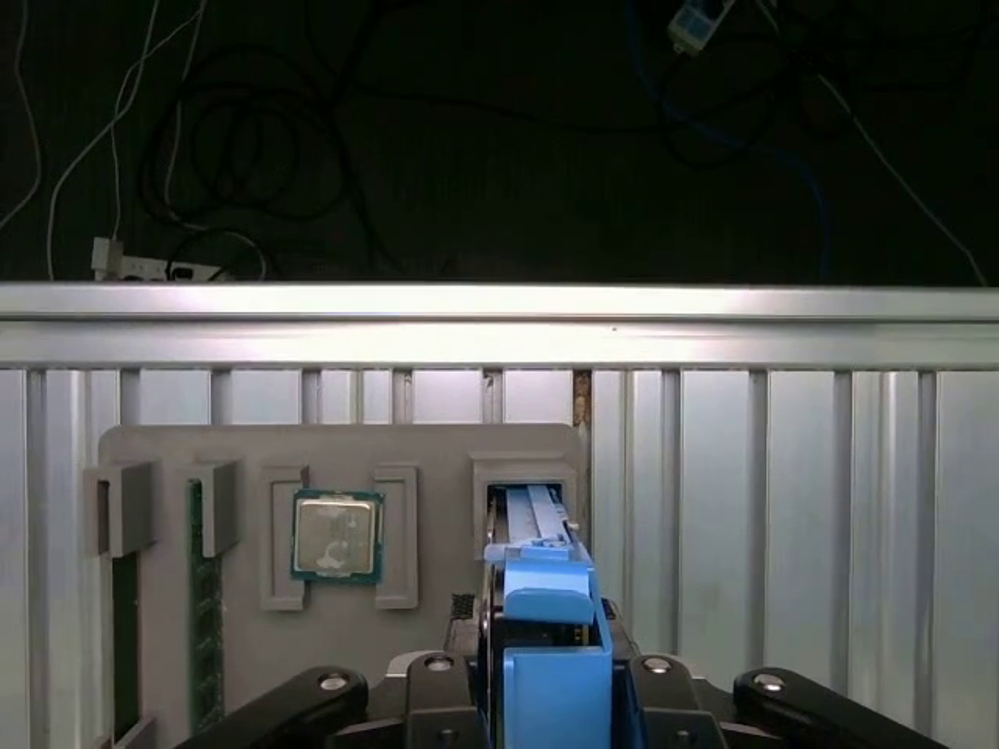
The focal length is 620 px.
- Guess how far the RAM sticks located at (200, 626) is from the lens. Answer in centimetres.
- 24.3 centimetres
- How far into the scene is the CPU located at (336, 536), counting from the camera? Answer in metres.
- 0.252 metres
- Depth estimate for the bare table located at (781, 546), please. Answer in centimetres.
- 28.0 centimetres
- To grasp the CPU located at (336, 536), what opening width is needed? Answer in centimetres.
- 3.6 centimetres
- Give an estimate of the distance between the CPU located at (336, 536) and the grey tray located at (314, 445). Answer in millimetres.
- 39 millimetres
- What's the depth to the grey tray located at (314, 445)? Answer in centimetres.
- 26.2 centimetres
